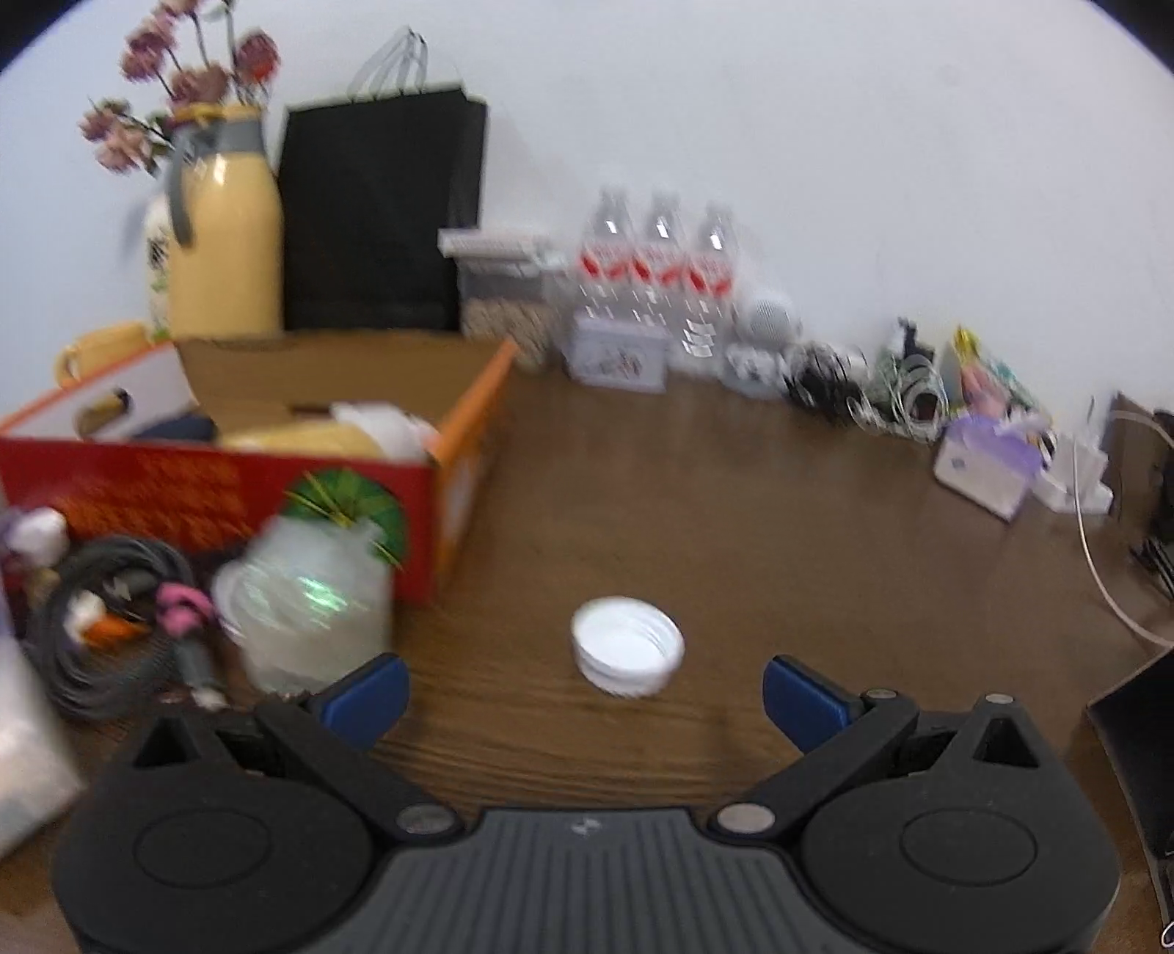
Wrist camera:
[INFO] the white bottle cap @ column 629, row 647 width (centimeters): 4
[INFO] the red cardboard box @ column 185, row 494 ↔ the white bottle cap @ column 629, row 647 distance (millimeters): 204
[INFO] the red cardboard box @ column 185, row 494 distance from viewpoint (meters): 0.19
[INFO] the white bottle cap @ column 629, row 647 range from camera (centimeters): 20
